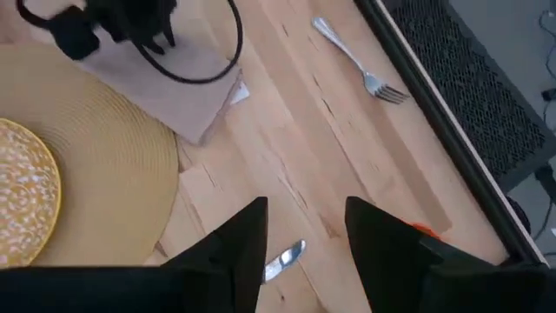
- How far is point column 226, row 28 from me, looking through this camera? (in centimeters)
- It's about 42.2 cm away.
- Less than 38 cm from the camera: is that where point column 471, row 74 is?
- No.
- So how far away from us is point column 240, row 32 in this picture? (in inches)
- Roughly 16.6 in from the viewpoint.
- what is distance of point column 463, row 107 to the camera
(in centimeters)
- Roughly 67.9 cm from the viewpoint.
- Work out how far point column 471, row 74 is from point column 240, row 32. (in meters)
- 0.606 m or so.
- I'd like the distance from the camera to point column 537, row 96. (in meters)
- The depth is 1.399 m.
